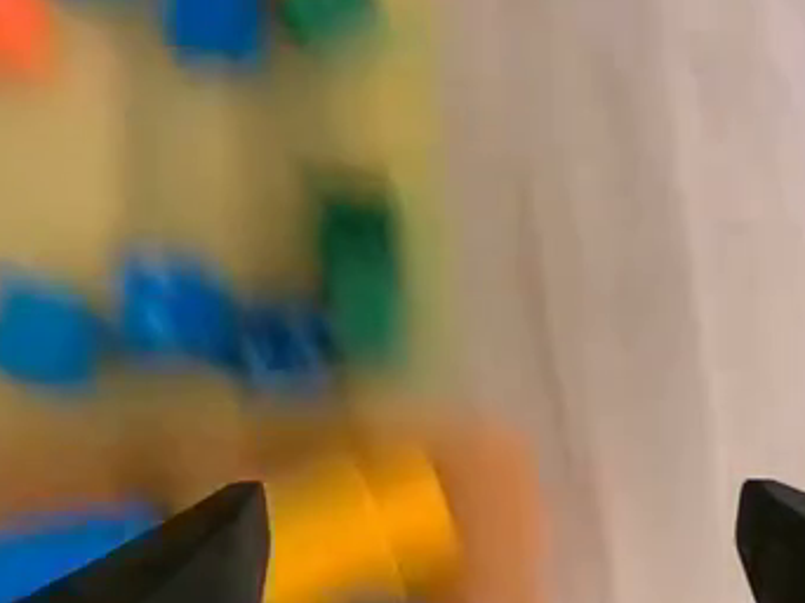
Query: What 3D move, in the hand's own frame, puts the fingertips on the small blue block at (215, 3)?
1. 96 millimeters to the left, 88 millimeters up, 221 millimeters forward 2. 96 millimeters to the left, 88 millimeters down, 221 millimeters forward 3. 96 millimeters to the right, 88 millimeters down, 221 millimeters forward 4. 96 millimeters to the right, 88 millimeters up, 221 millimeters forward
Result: 1
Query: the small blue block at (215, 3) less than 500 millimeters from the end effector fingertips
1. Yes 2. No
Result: 1
